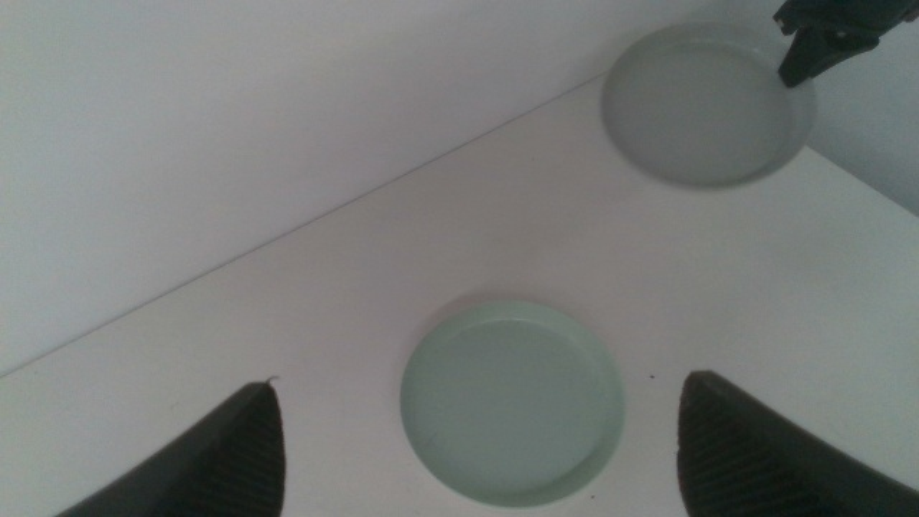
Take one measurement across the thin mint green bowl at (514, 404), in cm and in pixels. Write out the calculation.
Actual span ≈ 19.0 cm
Opposite edges: (401, 404), (623, 404)
Apparent span = 623 - 401 = 222 px
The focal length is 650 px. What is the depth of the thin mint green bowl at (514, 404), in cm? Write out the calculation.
Distance from the camera = focal length × actual span / apparent span = 650 × 19.0 / 222 = 55.6 cm
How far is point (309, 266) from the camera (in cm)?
67.2
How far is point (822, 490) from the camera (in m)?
0.078
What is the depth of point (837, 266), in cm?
65.7
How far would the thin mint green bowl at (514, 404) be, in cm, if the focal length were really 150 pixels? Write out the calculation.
Distance from the camera = focal length × actual span / apparent span = 150 × 19.0 / 222 = 12.8 cm
